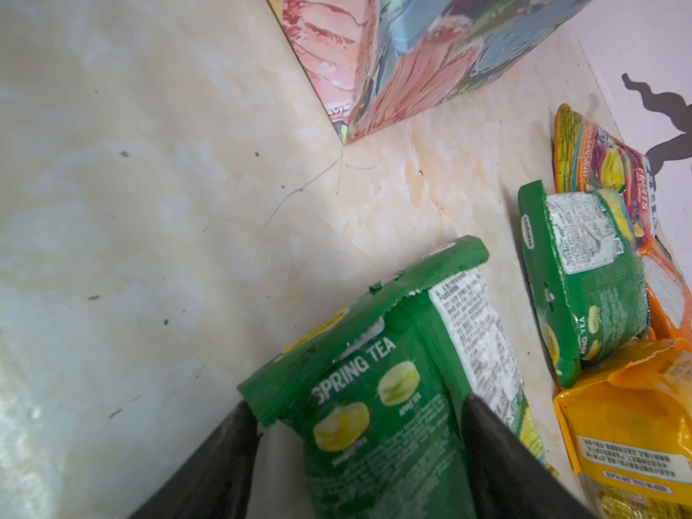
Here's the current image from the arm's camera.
Question: Not the pixel distance, the real one: how far is the yellow packet located at (656,432) from the green Spring Tea packet located at (387,360)? Write numbers in words.
Answer: Eighteen centimetres

Question: What's the depth to the yellow packet located at (656,432)? Write numbers in words.
Answer: Sixteen centimetres

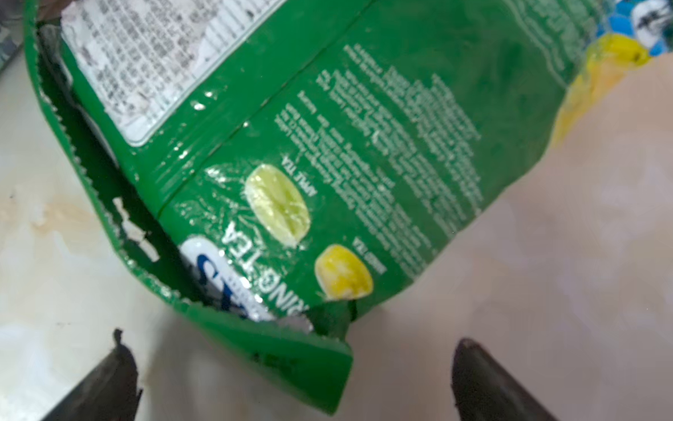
Question: Not the pixel distance, the real one: how far is the crumpled green packet located at (324,86) from pixel (91,269)? Write numbers in words.
Answer: Eight centimetres

Question: What's the depth to the crumpled green packet located at (324,86)? Write numbers in words.
Answer: Eight centimetres

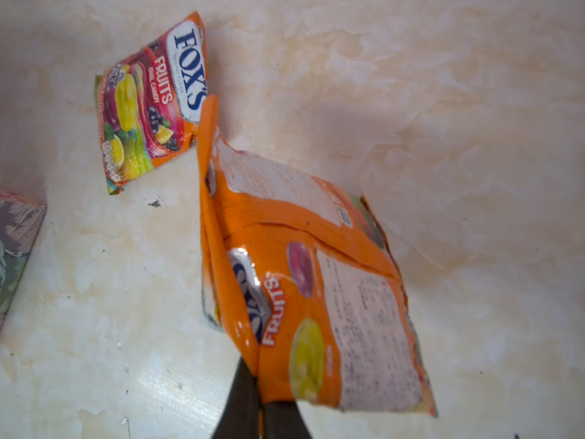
Question: Not the pixel distance, the real one: how far is pixel (513,328) from the table located at (488,152)? Write numbers in words.
Answer: Twelve centimetres

Question: What's the depth to the table located at (488,152)? Write numbers in words.
Answer: Twenty-one centimetres

